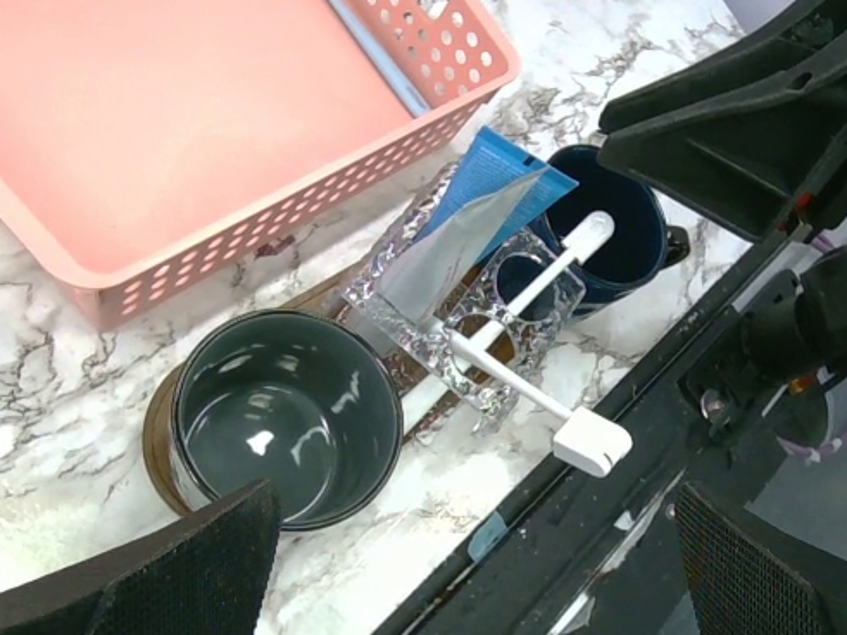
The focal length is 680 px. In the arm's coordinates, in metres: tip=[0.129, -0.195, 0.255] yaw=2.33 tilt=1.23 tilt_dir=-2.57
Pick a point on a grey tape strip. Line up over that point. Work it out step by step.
Grey tape strip: at (492, 530)
Where the gripper would land: (272, 572)
Gap right in the picture ≈ 0.133 m
Gap up in the picture ≈ 0.031 m
Picture right, in the arm's axes = (cos(yaw), sin(yaw)) = (cos(2.33), sin(2.33)) = (-0.688, 0.725)
Picture up, in the arm's axes = (-sin(yaw), cos(yaw)) = (-0.725, -0.688)
Move = gap right * picture right + gap up * picture up = 0.133 * (-0.688, 0.725) + 0.031 * (-0.725, -0.688) = (-0.114, 0.075) m
New position = tip + move = (0.129, -0.195) + (-0.114, 0.075) = (0.015, -0.120) m
Length of the move = sqrt((-0.114)^2 + 0.075^2) = 0.136 m
Lined up already (within 0.02 m)? 0.136 >= 0.02, so no
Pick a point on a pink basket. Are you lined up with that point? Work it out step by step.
Pink basket: at (154, 130)
Where the gripper would land: (272, 572)
Gap right in the picture ≈ -0.091 m
Gap up in the picture ≈ 0.241 m
Picture right, in the arm's axes = (cos(yaw), sin(yaw)) = (cos(2.33), sin(2.33)) = (-0.688, 0.725)
Picture up, in the arm's axes = (-sin(yaw), cos(yaw)) = (-0.725, -0.688)
Move = gap right * picture right + gap up * picture up = -0.091 * (-0.688, 0.725) + 0.241 * (-0.725, -0.688) = (-0.112, -0.232) m
New position = tip + move = (0.129, -0.195) + (-0.112, -0.232) = (0.017, -0.427) m
Length of the move = sqrt((-0.112)^2 + (-0.232)^2) = 0.258 m
Lined up (within 0.02 m)? 0.258 >= 0.02, so no
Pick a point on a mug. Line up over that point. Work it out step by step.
Mug: at (642, 247)
Where the gripper would land: (272, 572)
Gap right in the picture ≈ 0.180 m
Gap up in the picture ≈ 0.193 m
Picture right, in the arm's axes = (cos(yaw), sin(yaw)) = (cos(2.33), sin(2.33)) = (-0.688, 0.725)
Picture up, in the arm's axes = (-sin(yaw), cos(yaw)) = (-0.725, -0.688)
Move = gap right * picture right + gap up * picture up = 0.180 * (-0.688, 0.725) + 0.193 * (-0.725, -0.688) = (-0.264, -0.002) m
New position = tip + move = (0.129, -0.195) + (-0.264, -0.002) = (-0.135, -0.197) m
Length of the move = sqrt((-0.264)^2 + (-0.002)^2) = 0.264 m
Lined up already (within 0.02 m)? 0.264 >= 0.02, so no
